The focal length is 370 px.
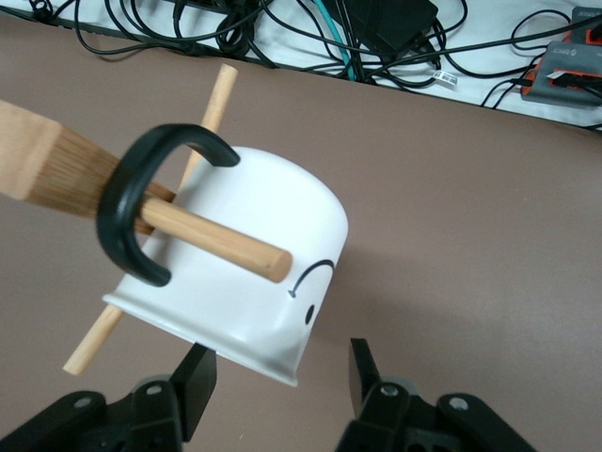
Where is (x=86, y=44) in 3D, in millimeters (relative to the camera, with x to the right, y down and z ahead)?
(-288, -244, 477)

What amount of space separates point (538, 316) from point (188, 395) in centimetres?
44.4

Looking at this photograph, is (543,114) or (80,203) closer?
(80,203)

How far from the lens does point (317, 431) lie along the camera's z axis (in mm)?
413

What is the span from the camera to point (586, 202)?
1.477ft

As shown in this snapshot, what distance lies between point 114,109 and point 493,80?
0.51 m

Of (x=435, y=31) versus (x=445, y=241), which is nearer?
(x=445, y=241)

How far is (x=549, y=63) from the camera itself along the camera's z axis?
44.1cm

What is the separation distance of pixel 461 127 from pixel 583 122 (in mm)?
164

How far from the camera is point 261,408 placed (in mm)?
418

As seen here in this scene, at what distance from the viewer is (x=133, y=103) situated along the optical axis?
478 mm

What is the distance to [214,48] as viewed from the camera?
1.579 ft

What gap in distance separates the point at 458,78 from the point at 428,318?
0.32 m

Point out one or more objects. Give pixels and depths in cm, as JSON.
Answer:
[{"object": "wooden peg", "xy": [212, 240], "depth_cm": 11.1}, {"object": "cup", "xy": [235, 306], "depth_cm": 13.6}]

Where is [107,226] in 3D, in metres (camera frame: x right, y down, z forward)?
(-0.064, -0.001, 0.118)

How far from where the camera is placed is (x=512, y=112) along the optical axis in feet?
1.57

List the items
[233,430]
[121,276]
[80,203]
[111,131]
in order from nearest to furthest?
[80,203] < [233,430] < [121,276] < [111,131]

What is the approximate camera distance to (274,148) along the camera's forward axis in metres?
0.47
